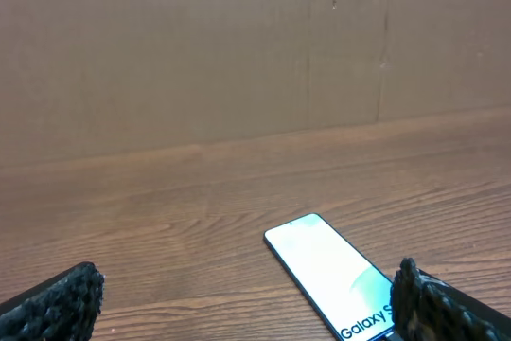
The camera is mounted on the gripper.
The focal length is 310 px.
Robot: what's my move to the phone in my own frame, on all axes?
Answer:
Right 8.6 cm, down 14.9 cm and forward 13.8 cm
